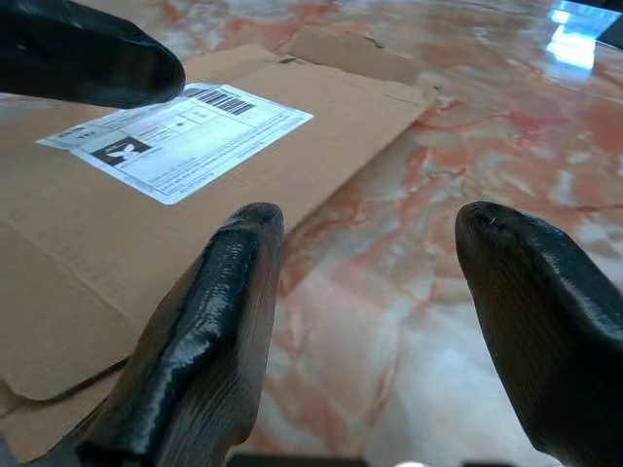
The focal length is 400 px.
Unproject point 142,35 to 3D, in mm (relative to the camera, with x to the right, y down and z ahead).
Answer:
(-58, -68, 135)

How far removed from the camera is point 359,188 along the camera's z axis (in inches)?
7.66

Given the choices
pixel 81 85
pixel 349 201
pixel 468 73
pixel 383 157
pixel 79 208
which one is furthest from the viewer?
pixel 468 73

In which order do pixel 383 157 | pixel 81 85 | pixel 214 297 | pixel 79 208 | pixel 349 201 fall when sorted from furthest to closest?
pixel 383 157, pixel 349 201, pixel 79 208, pixel 81 85, pixel 214 297

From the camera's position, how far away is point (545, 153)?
0.775ft

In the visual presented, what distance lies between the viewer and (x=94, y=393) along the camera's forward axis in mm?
102

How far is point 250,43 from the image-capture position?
32.0 centimetres

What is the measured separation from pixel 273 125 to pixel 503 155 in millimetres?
135

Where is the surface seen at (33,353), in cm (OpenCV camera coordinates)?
(-7.6, 3.3, 10.8)

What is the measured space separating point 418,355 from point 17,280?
0.430 feet

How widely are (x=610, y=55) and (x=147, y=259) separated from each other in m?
0.47

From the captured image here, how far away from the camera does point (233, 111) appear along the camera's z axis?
213mm

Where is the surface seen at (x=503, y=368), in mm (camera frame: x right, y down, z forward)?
(39, 27, 79)

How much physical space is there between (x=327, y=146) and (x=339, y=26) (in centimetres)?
23.9

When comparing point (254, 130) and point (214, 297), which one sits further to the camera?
point (254, 130)

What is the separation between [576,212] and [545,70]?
8.10 inches

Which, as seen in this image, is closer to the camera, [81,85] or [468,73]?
[81,85]

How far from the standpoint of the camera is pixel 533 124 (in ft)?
0.86

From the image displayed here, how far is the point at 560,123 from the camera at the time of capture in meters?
0.27

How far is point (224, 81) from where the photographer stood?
24.6 centimetres

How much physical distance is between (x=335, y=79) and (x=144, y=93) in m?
0.14

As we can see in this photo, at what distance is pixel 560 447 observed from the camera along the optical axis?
63 millimetres

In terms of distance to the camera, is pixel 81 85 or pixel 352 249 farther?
pixel 352 249
